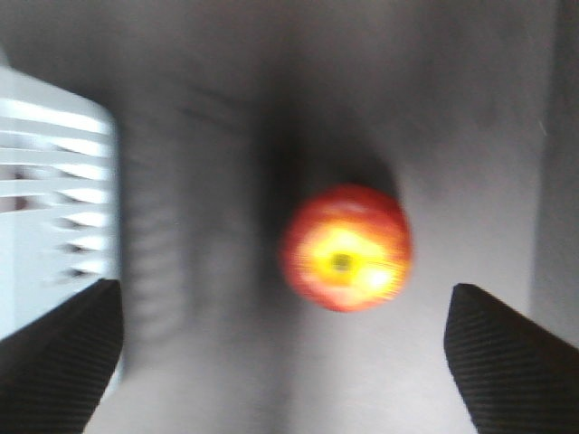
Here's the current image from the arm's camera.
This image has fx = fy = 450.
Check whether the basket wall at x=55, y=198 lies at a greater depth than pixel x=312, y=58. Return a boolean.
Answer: False
